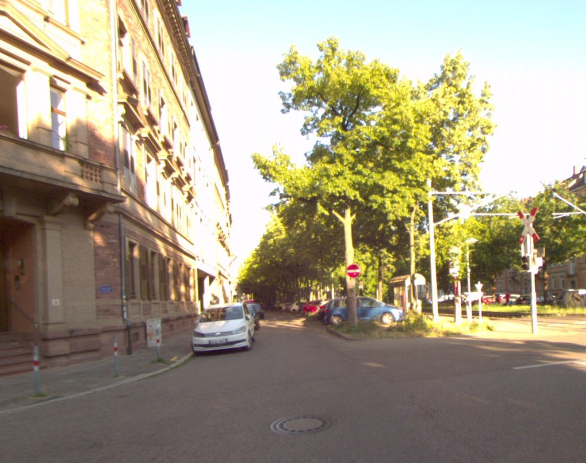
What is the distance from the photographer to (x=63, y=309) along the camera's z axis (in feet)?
37.8

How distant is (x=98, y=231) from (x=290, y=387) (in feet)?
28.4

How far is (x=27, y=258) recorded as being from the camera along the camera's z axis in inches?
449

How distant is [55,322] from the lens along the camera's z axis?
1115 centimetres

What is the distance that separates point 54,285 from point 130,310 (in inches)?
128

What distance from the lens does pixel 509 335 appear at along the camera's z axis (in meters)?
14.1

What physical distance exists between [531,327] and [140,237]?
16.8m

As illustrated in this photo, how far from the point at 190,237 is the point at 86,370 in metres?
15.6

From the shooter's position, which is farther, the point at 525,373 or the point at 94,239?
the point at 94,239

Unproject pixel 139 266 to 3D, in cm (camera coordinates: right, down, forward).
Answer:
(-554, 138, 1539)

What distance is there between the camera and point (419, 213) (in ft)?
77.3

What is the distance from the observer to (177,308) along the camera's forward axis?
68.9ft

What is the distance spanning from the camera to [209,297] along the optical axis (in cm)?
3347

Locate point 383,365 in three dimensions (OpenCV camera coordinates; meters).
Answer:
(2.11, 3.09, 8.79)

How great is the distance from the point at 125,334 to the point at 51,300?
2.84m

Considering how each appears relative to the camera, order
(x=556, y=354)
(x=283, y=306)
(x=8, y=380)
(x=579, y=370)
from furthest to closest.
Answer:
1. (x=283, y=306)
2. (x=8, y=380)
3. (x=556, y=354)
4. (x=579, y=370)

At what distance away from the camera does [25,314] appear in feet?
36.8

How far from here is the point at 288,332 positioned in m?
21.0

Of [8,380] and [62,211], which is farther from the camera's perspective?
[62,211]

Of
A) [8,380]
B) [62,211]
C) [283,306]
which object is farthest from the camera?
[283,306]

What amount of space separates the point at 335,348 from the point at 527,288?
71372 millimetres

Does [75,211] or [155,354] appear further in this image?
[155,354]

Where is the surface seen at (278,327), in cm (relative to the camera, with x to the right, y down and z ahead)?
(-80, 600, 2448)
